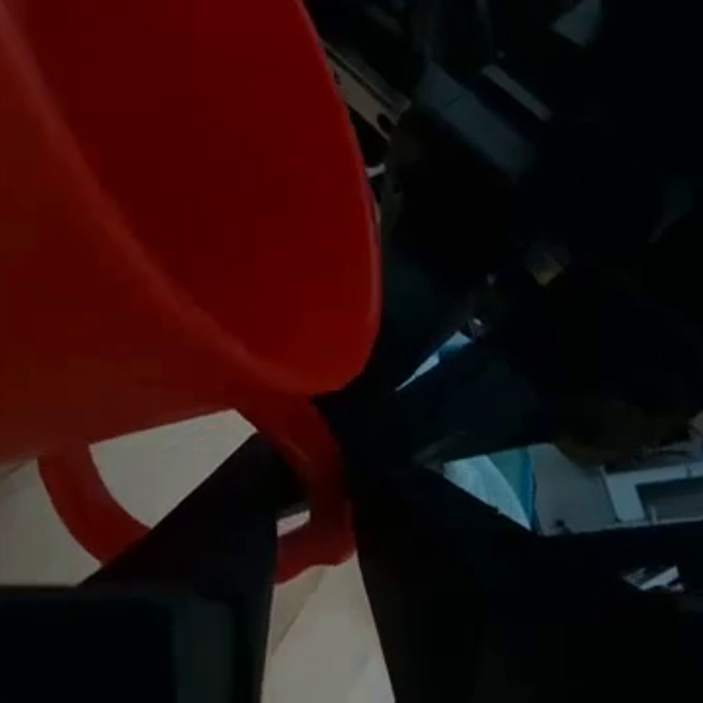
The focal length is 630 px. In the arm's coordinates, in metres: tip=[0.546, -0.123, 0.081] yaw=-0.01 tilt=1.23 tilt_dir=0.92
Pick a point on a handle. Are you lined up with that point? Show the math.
Handle: at (102, 526)
Going straight down, the gripper lands at: (103, 508)
Gap right in the picture ~ -0.002 m
Gap up in the picture ~ -0.005 m
Picture right, in the arm's axes = (cos(yaw), sin(yaw)) = (cos(-0.01), sin(-0.01)) = (1.000, -0.010)
Picture up, in the arm's axes = (-sin(yaw), cos(yaw)) = (0.010, 1.000)
Move = gap right * picture right + gap up * picture up = -0.002 * (1.000, -0.010) + (-0.005) * (0.010, 1.000) = (-0.002, -0.005) m
Target = tip + move = (0.546, -0.123) + (-0.002, -0.005) = (0.544, -0.128) m
Length of the move = sqrt((-0.002)**2 + (-0.005)**2) = 0.005 m
Lined up (within 0.02 m)? 0.005 < 0.02, so yes
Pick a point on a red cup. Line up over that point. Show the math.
Red cup: at (18, 252)
Going straight down, the gripper lands at: (103, 508)
Gap right in the picture ~ -0.064 m
Gap up in the picture ~ 0.004 m
Picture right, in the arm's axes = (cos(yaw), sin(yaw)) = (cos(-0.01), sin(-0.01)) = (1.000, -0.010)
Picture up, in the arm's axes = (-sin(yaw), cos(yaw)) = (0.010, 1.000)
Move = gap right * picture right + gap up * picture up = -0.064 * (1.000, -0.010) + 0.004 * (0.010, 1.000) = (-0.064, 0.005) m
Target = tip + move = (0.546, -0.123) + (-0.064, 0.005) = (0.482, -0.118) m
Length of the move = sqrt((-0.064)**2 + 0.005**2) = 0.064 m
Lined up already (within 0.02 m)? 0.064 >= 0.02, so no
